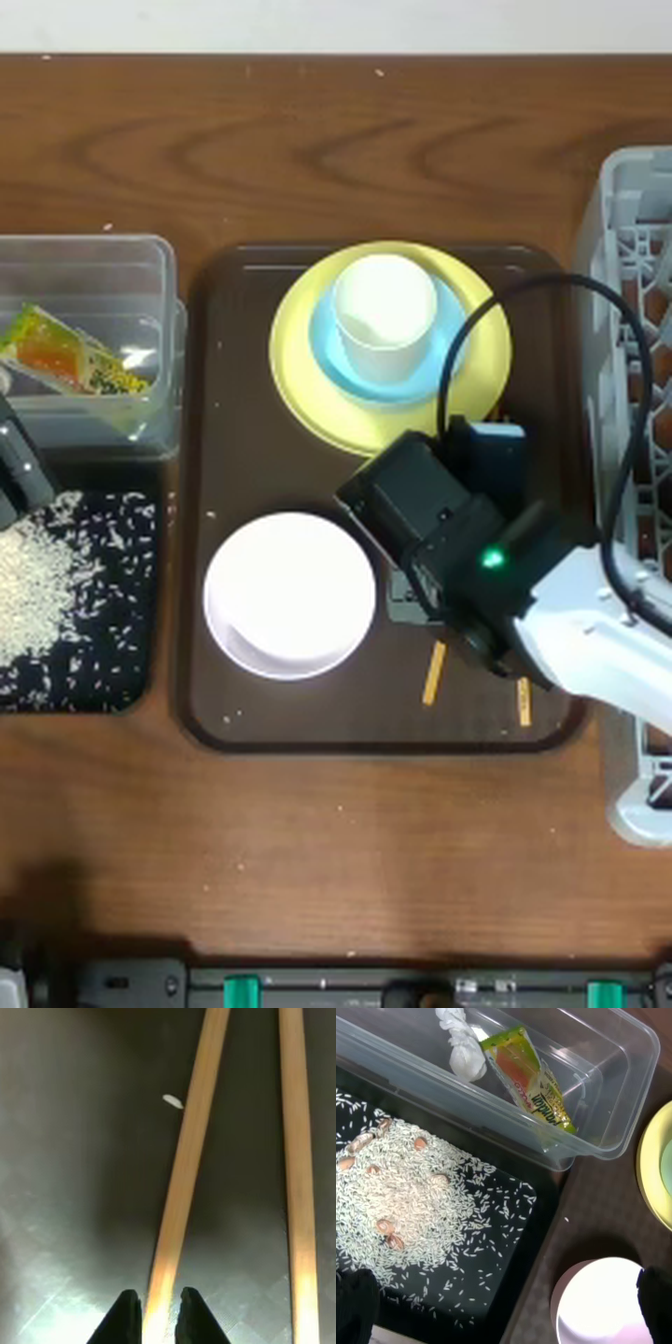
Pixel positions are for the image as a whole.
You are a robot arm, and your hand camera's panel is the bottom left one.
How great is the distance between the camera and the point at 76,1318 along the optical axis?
133mm

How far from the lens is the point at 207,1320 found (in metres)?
0.078

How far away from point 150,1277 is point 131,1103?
0.186 ft

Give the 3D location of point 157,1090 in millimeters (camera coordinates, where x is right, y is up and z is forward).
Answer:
(-3, 27, 129)

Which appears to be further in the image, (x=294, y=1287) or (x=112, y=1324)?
(x=294, y=1287)

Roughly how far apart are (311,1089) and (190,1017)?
0.145ft

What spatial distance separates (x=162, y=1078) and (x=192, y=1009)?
0.023 meters

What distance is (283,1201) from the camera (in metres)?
0.129

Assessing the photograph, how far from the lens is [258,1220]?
0.129 m

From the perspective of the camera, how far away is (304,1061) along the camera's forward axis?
123mm

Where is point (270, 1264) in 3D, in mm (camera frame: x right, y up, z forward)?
(33, -28, 130)

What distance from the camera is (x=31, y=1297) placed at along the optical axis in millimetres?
133

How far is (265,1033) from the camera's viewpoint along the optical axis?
0.126m

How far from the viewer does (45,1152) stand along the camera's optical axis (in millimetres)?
131

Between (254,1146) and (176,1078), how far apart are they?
3.3cm

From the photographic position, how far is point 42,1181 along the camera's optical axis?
0.131m

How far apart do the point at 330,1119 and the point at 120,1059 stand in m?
0.069

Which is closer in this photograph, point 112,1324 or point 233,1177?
point 112,1324

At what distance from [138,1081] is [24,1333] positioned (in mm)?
92

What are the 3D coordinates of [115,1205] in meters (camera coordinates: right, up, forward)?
(-0.017, -0.009, 0.131)
